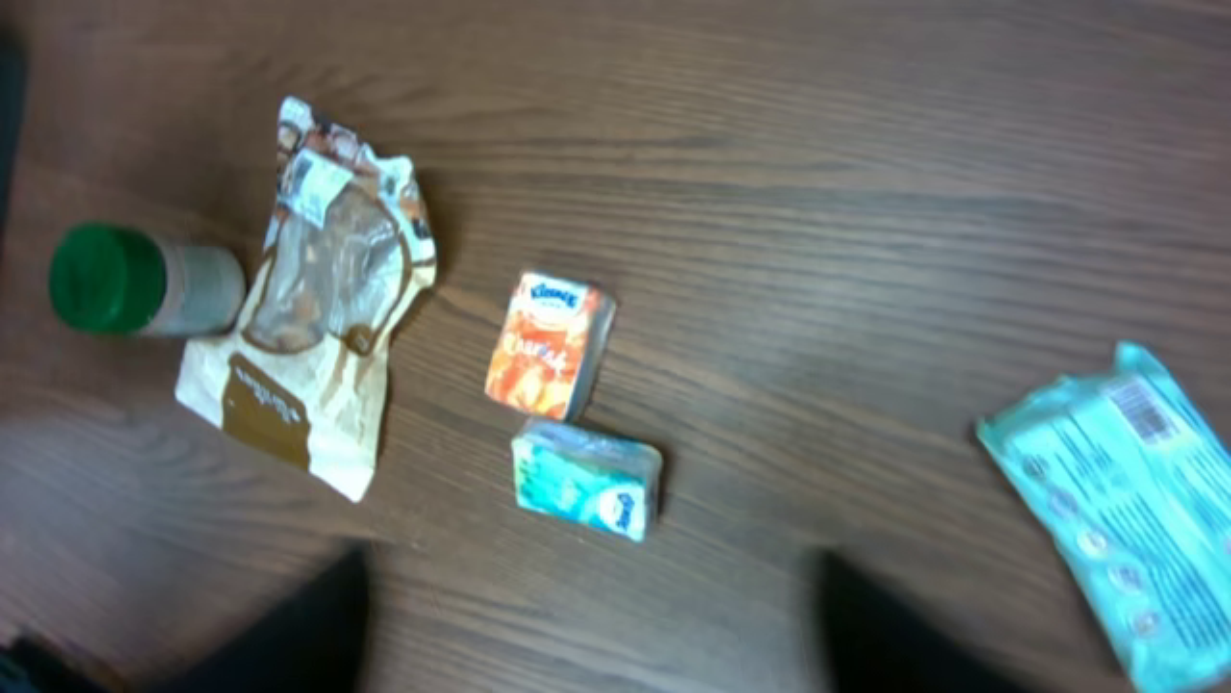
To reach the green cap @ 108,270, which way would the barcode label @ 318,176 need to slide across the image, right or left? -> left
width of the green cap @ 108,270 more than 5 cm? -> Yes
